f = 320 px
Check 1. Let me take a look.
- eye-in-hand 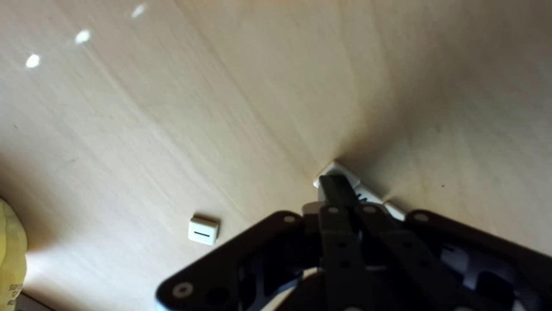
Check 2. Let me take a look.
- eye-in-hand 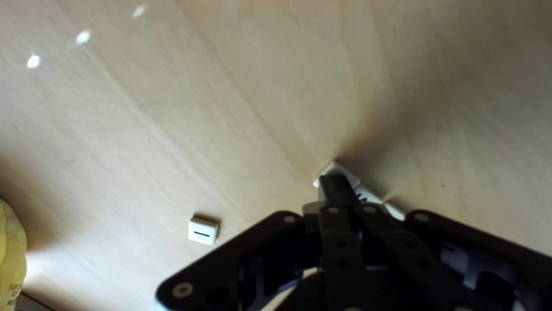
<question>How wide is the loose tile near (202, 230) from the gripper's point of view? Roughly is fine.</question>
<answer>About 0.02 m</answer>
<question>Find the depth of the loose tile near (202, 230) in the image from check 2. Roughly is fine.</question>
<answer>About 0.21 m</answer>
